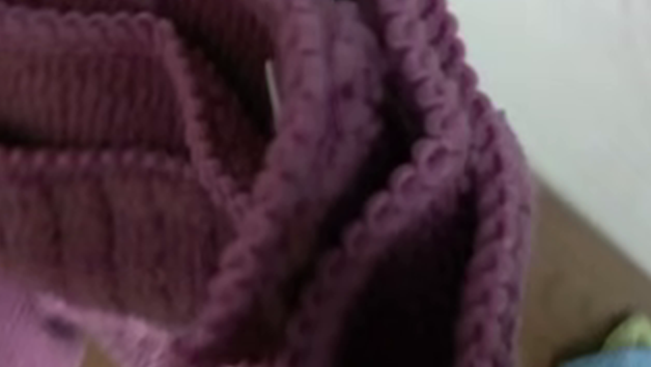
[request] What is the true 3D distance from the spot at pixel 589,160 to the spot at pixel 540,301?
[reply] Estimated: 13.6 cm.
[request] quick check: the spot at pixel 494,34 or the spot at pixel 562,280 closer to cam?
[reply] The spot at pixel 494,34 is nearer.
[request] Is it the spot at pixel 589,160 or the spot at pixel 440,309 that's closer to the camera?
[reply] The nearer one is the spot at pixel 440,309.
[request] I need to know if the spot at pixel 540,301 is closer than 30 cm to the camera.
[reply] No
